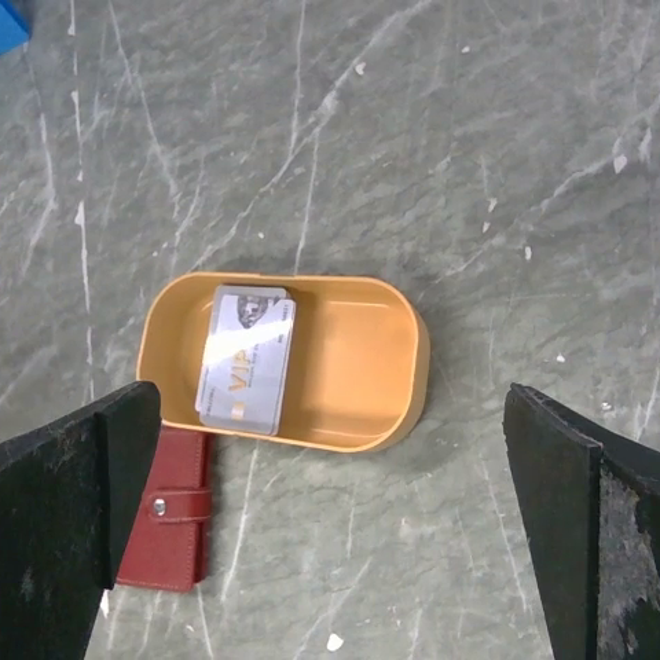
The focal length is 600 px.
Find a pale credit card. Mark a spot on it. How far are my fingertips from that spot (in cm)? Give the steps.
Where the fingertips would meet: at (330, 402), depth ≈ 14.9 cm
Pale credit card: at (246, 344), depth ≈ 38.4 cm
Ahead = object depth - fingertip depth = 38.4 - 14.9 = 23.5 cm
Right of the fingertips ≈ -6.3 cm
Down from the fingertips ≈ -0.8 cm
Total distance = √(ahead² + right² + down²) = √(23.5² + (-6.3)² + (-0.8)²) = 24.3 cm
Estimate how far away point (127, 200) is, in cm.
48.7
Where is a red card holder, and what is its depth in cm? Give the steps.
Position in the image: (165, 553)
Opposite edges: (156, 588), (203, 433)
Size in the image = √((203 - 156)² + (588 - 433)²) = 162 px
Actual size ≈ 10.5 cm
Distance = focal length · actual size / size in the image = 600 · 10.5 / 162 = 38.9 cm
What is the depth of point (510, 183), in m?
0.38
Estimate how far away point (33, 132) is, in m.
0.54
